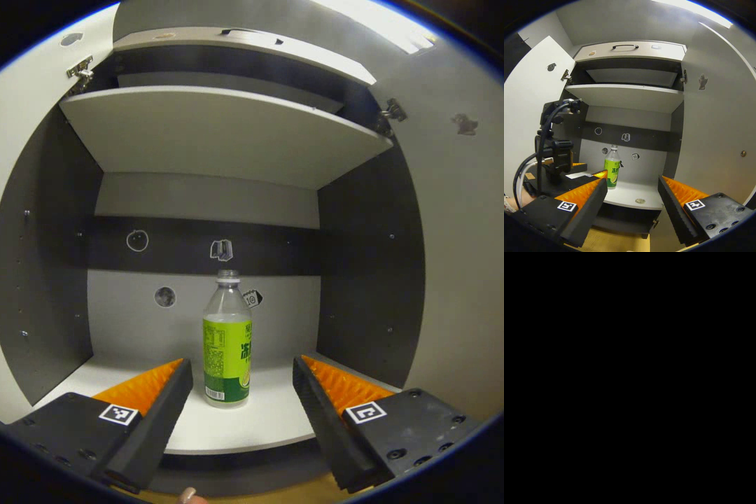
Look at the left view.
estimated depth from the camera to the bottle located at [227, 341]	23.7 centimetres
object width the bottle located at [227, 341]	5.8 centimetres
